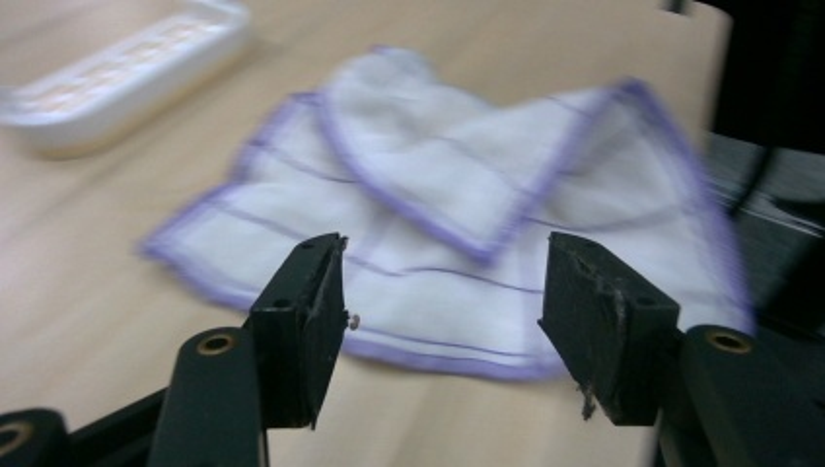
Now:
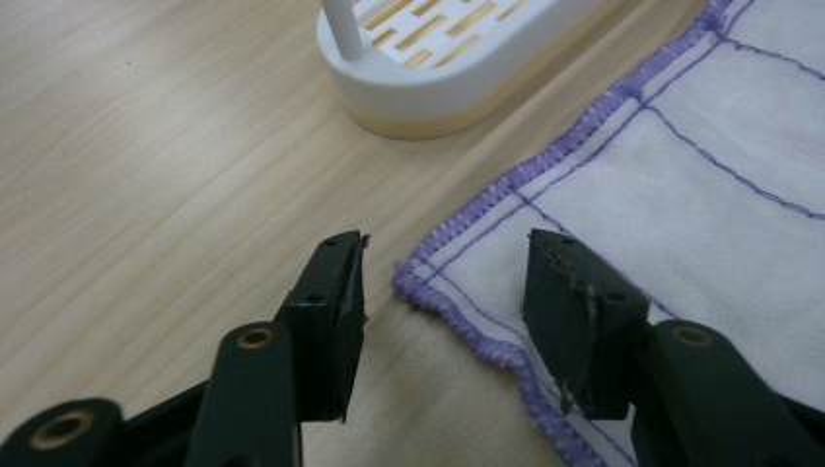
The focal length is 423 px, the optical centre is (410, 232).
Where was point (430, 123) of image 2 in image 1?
[73, 145]
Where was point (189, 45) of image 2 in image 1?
out of view
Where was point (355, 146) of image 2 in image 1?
[27, 164]
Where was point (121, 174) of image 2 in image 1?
out of view
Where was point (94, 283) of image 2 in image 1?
out of view
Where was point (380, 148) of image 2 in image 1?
[45, 163]
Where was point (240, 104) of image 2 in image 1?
out of view
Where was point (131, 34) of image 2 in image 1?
out of view
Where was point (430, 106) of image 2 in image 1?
[67, 134]
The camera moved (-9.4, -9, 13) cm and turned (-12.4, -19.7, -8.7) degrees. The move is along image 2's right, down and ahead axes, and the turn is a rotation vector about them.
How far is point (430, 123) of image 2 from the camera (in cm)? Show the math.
Match in image 1: (73, 145)
Lens distortion: small
Without the rotation = (73, 145) rotated by (12.4, 19.7, 8.7) degrees = (271, 33)
Parallax in x = 271 - 430 = -159 px
Pixels from centre = 271 - 410 = -139 px
Depth = (focal length * move right - pixels from centre * move ahead) / parallax = (423 * (-9.4) - (-139) * 13) / (-159) = (-3976.2 - (-1807)) / (-159) = -2169.2 / (-159) = 13.6 cm
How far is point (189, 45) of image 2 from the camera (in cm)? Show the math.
Match in image 1: out of view, so can't triangulate
Depth ~ 18.5 cm
